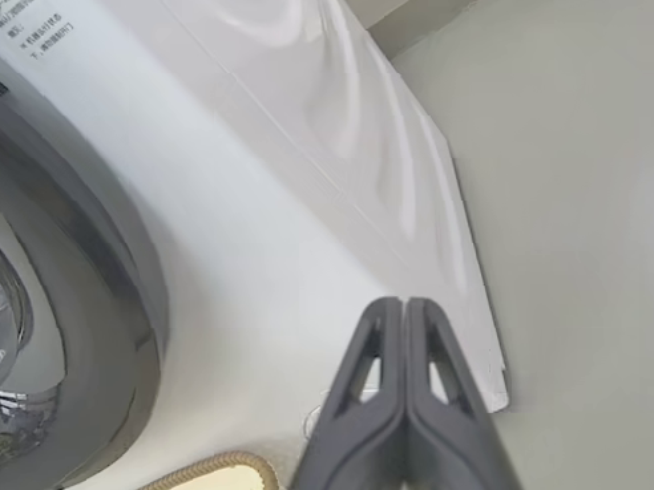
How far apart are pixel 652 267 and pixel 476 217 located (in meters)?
0.212

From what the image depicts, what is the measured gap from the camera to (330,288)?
429 millimetres

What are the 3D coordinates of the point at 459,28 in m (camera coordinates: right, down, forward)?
(0.209, -0.343, 1.001)

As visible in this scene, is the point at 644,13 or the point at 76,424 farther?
the point at 644,13

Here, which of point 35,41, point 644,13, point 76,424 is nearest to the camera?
point 35,41

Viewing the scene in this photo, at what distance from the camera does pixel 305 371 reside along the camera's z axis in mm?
488

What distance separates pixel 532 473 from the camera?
0.498 metres

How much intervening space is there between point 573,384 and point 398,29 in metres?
0.658

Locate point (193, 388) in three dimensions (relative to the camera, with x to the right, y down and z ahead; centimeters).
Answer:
(-9.8, 10.6, 50.2)

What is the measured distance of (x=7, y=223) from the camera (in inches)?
13.56

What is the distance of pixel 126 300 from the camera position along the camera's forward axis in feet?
1.233

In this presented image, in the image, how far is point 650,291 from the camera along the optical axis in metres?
0.516

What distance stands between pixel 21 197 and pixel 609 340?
434 millimetres

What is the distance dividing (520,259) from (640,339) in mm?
156

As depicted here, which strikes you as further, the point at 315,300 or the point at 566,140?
the point at 566,140

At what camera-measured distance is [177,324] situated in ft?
1.476

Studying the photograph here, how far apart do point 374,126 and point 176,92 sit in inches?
10.17

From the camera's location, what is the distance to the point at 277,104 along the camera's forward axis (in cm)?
41.1

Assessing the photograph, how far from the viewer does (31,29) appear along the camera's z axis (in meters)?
0.309

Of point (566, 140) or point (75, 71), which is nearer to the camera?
point (75, 71)

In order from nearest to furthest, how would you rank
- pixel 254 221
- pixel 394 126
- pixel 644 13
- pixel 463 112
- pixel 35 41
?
pixel 35 41 → pixel 254 221 → pixel 394 126 → pixel 644 13 → pixel 463 112

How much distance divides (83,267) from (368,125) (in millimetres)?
275

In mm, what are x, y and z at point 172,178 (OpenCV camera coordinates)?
(-85, -37, 367)
